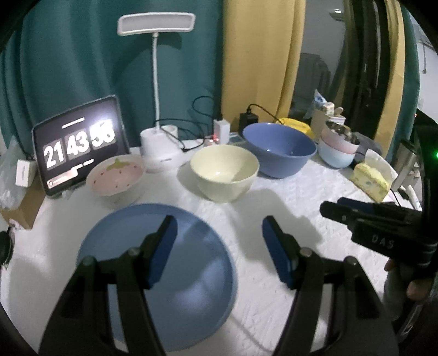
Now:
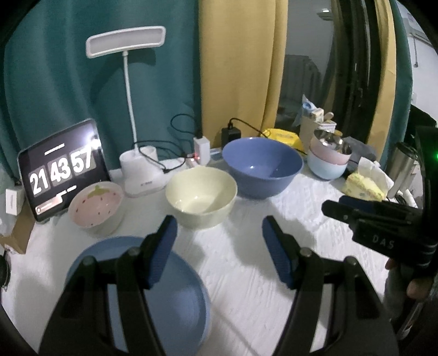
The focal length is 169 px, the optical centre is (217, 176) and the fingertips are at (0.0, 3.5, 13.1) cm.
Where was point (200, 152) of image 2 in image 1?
[220, 133]
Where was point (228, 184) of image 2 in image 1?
[249, 161]
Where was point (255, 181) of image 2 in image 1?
[274, 159]
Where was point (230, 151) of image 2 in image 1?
[250, 132]
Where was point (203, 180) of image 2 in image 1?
[225, 157]
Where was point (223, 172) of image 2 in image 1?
[244, 150]
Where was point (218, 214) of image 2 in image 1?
[240, 187]
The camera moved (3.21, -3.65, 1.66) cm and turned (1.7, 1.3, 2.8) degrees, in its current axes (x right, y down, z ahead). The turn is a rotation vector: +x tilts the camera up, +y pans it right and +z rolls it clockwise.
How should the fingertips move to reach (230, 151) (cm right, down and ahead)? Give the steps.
In image 1: (250, 132)
Lens distortion: too large to triangulate
Depth by eye ≈ 36.0 cm
Right of the camera ≈ 2.8 cm
Down from the camera ≈ -5.5 cm
Offset = (right, down, depth) - fingertips = (2.8, -5.5, 36.0) - (0.0, 3.5, 13.1) = (2.8, -9.0, 22.9) cm
Is that point where the fingertips would close? no
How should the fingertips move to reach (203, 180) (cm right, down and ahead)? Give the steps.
In image 1: (225, 157)
Lens distortion: small
Corrected for the turn = (225, 157) rotated by (-1.7, -1.3, -2.8) degrees = (220, 162)
Disparity in y = 162 - 180 = -18 px
Pixels from centre = 162 - 176 = -14 px
Depth = (focal length · move down - pixels from centre · move ahead) / disparity = (169 · (-3.65) - (-14) · 1.66) / (-18) = (-616.85 - (-23.24)) / (-18) = -593.61 / (-18) = 33.0 cm
Right of the camera = (x - centre x) · depth / focal length = (203 - 217) · 33.0 / 169 = -2.7 cm
Down from the camera = (y - centre y) · depth / focal length = (180 - 176) · 33.0 / 169 = 0.8 cm
Offset = (right, down, depth) - fingertips = (-2.7, 0.8, 33.0) - (0.0, 3.5, 13.1) = (-2.7, -2.7, 19.9) cm
Is that point where the fingertips would close? no
